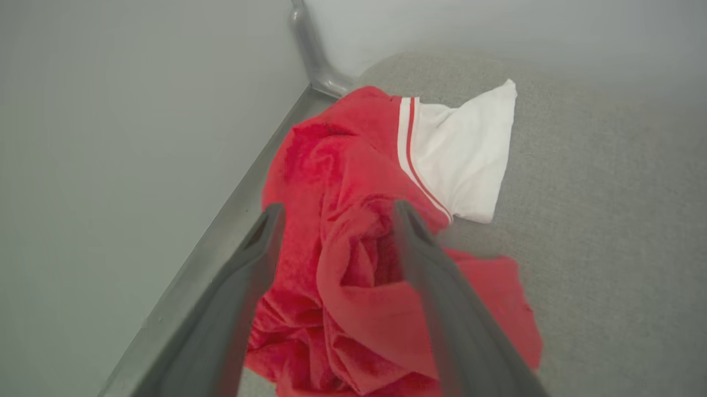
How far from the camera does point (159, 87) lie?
0.347 meters

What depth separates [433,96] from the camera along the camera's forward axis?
0.279 m

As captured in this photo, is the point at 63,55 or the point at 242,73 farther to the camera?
the point at 242,73

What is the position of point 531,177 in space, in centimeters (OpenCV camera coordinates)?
(14.8, -1.1, 22.0)

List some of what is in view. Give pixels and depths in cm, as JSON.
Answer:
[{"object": "wall", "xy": [111, 138], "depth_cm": 31.9}, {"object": "white sleeve", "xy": [464, 149], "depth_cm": 23.0}]

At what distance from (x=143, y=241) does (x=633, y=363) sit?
1.858 feet

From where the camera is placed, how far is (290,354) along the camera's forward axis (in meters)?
0.171

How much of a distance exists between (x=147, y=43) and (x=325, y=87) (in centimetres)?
36.3

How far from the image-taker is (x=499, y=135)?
0.760 ft

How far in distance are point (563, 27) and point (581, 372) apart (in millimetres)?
393

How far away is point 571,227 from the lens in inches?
7.83

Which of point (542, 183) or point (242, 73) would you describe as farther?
point (242, 73)

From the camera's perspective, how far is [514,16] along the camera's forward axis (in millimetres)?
353

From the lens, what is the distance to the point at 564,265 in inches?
7.42

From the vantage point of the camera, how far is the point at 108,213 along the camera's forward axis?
349 mm

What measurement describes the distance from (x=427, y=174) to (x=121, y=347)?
581mm

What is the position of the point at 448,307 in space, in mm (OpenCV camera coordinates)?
(23, 28, 64)

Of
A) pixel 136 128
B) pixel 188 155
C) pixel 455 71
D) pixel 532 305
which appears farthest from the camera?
pixel 188 155
